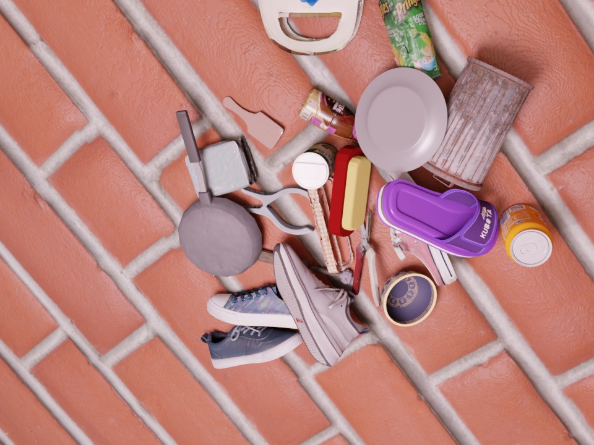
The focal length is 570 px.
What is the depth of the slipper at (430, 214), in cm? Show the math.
Edge pixels: (376, 202), (498, 232)
Real size across the view ≈ 21.7 cm
Size in the image = √((498 − 376)² + (232 − 202)²) = 126 px
Distance from the camera = focal length × real size ÷ size in the image = 570 × 21.7 ÷ 126 = 98.2 cm
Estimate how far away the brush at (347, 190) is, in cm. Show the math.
Edge pixels: (355, 146), (345, 236)
Real size across the view ≈ 17.2 cm
Size in the image = √((355 − 345)² + (236 − 146)²) = 91 px
Distance from the camera = focal length × real size ÷ size in the image = 570 × 17.2 ÷ 91 = 107.7 cm
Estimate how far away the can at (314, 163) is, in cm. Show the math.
Edge pixels: (315, 144), (315, 189)
Real size across the view ≈ 8.5 cm
Size in the image = 189 − 144 = 45 px
Distance from the camera = focal length × real size ÷ size in the image = 570 × 8.5 ÷ 45 = 107.7 cm
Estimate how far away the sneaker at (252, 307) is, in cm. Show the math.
Edge pixels: (206, 304), (288, 309)
Real size across the view ≈ 17.3 cm
Size in the image = √((288 − 206)² + (309 − 304)²) = 82 px
Distance from the camera = focal length × real size ÷ size in the image = 570 × 17.3 ÷ 82 = 120.3 cm
